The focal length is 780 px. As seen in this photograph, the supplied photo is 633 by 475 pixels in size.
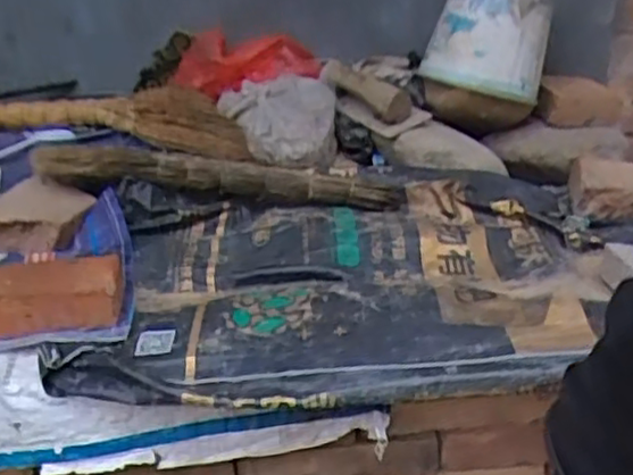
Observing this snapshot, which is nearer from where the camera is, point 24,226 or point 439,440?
point 439,440

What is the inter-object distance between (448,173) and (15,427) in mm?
714

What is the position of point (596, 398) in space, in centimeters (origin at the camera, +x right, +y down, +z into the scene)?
(15.3, 8.8, 43.2)

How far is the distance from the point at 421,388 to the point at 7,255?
59.7 cm

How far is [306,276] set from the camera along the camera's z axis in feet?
3.40

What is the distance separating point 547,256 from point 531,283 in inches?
3.82

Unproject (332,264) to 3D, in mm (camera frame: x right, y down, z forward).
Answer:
(21, 35, 1027)

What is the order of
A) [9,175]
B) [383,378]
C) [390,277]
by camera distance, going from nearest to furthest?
1. [383,378]
2. [390,277]
3. [9,175]

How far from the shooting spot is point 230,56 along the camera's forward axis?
140.3 centimetres

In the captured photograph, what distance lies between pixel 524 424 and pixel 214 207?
0.53 metres

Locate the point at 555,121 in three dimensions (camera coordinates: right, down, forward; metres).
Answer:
(0.406, -0.198, 1.339)

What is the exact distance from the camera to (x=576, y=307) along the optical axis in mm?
918

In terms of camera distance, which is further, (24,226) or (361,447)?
(24,226)

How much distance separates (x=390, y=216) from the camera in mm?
1152

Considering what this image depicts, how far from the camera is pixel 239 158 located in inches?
46.73

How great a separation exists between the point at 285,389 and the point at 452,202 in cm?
46.3

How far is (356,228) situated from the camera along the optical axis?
1.10 metres

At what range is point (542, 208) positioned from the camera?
1153mm

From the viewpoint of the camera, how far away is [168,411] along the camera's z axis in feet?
2.82

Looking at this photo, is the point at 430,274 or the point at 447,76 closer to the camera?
the point at 430,274

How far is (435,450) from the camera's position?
36.69 inches

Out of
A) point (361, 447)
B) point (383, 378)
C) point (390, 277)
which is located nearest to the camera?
point (383, 378)

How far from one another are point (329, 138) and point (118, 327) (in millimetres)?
521
